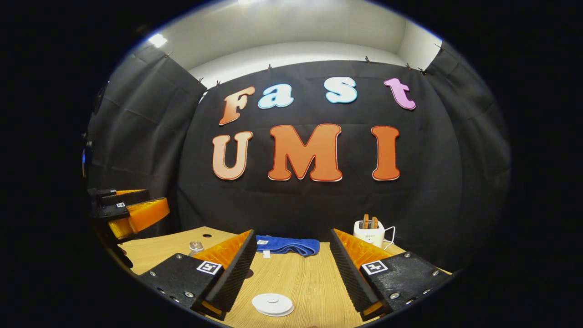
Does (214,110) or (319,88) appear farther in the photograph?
(214,110)

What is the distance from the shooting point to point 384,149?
58.4 centimetres

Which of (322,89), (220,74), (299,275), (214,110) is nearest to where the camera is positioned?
(299,275)

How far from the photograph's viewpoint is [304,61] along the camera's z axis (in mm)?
943

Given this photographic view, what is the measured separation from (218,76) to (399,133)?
1.898 metres

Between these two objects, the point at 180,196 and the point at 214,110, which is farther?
the point at 214,110

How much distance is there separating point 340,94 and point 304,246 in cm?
93.2

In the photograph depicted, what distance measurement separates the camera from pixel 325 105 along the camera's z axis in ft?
2.409

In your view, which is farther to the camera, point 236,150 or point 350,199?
point 236,150

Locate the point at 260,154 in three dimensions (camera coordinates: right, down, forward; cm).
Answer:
(-17.0, -8.2, 76.0)

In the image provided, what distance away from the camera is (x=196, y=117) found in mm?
1021

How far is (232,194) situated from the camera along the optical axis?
2.484 feet

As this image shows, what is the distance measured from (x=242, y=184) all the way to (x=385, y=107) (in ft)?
3.070

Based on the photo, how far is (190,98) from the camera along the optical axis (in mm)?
1007

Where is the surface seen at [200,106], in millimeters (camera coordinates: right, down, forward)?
(-871, -663, 1058)

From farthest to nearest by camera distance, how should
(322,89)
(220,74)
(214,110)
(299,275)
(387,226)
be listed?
1. (220,74)
2. (214,110)
3. (322,89)
4. (387,226)
5. (299,275)

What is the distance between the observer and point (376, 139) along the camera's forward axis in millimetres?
606

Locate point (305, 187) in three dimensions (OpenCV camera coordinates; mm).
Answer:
(60, 105, 679)

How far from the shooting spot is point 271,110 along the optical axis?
0.816 meters

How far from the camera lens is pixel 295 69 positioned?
88.2 centimetres

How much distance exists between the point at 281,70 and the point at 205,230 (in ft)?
4.674

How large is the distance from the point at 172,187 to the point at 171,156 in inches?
10.61

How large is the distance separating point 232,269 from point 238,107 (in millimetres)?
1059
